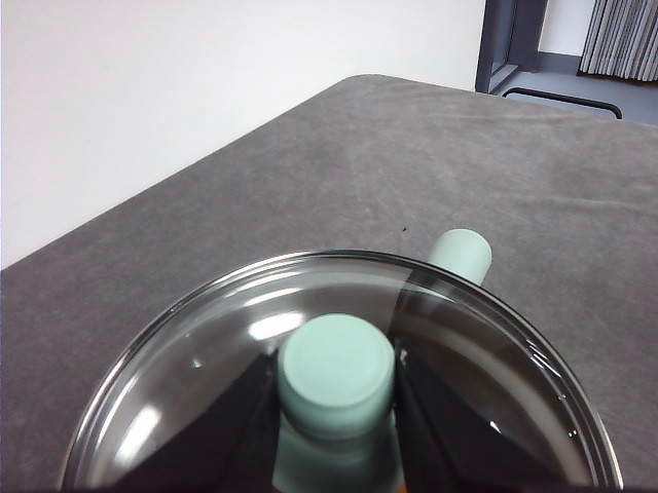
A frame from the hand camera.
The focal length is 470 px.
Question: I need to know which of pixel (432, 451) and pixel (123, 310) is farther from the camera. Reply in plain English.
Answer: Pixel (123, 310), by depth.

Question: What's the distance from my viewpoint to pixel (610, 371) in cm? Reply in plain English.
Answer: The depth is 32.8 cm.

Question: camera to pixel (324, 267) distance pls
Answer in cm. Reply in plain English.
Answer: Roughly 20.5 cm.

Question: Tell me how far into the scene pixel (390, 243) sits, measured from the camera. Answer in cm. Reply in plain English.
Answer: It's about 44.6 cm away.

